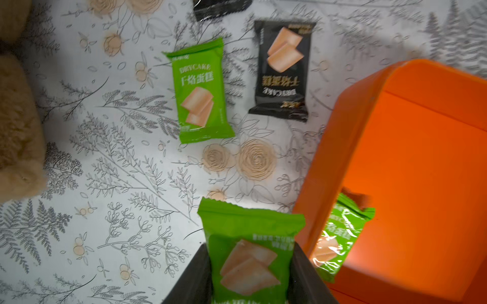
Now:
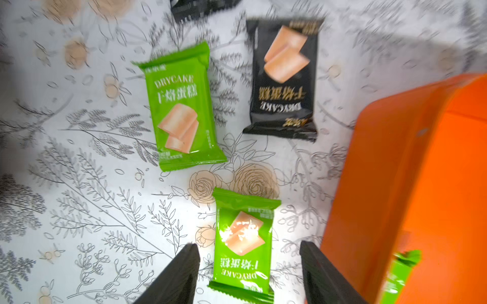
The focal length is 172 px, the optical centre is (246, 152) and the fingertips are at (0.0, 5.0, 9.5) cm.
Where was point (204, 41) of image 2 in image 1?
[219, 37]
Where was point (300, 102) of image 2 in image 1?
[295, 88]
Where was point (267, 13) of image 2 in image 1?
[271, 16]
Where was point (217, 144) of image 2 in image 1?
[227, 121]
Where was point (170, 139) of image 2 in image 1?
[190, 115]
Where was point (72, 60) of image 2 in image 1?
[109, 48]
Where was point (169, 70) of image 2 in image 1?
[191, 59]
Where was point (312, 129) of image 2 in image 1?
[304, 111]
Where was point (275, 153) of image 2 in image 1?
[274, 131]
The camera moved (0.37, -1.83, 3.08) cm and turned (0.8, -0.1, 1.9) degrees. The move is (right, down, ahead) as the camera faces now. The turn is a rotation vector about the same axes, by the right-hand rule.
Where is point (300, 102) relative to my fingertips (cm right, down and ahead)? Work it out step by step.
In image 1: (295, 88)
Lens distortion: small, but non-square pixels can throw off triangulation
Depth ≈ 11.7 cm
Right of the camera ≈ 3.7 cm
Down from the camera ≈ -3.2 cm
Offset = (right, down, depth) - fingertips = (3.7, -3.2, 11.7) - (0.0, 5.0, 9.5) = (3.7, -8.2, 2.2) cm
Is that point where the fingertips would close? no
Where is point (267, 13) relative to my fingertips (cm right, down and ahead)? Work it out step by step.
In image 1: (271, 16)
Lens distortion: small
With the camera's turn undone = (271, 16) rotated by (-0.8, 0.1, -1.9) degrees = (267, 19)
Disparity in y = 19 - 13 = 6 px, too small to triangulate
Depth ≈ 12.7 cm
Right of the camera ≈ 1.6 cm
Down from the camera ≈ -9.7 cm
Offset = (right, down, depth) - fingertips = (1.6, -9.7, 12.7) - (0.0, 5.0, 9.5) = (1.6, -14.7, 3.2) cm
Is that point where the fingertips would close? no
